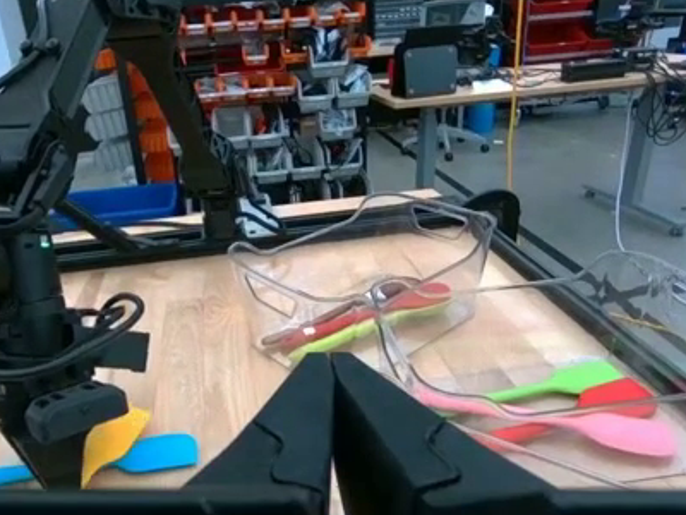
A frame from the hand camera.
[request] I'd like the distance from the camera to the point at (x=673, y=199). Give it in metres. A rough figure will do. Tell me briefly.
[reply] Looks like 3.6 meters.
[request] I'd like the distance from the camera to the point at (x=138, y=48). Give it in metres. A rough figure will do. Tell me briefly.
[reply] Looks like 0.5 meters.
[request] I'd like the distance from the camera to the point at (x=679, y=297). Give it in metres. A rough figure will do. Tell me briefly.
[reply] Looks like 0.5 meters.
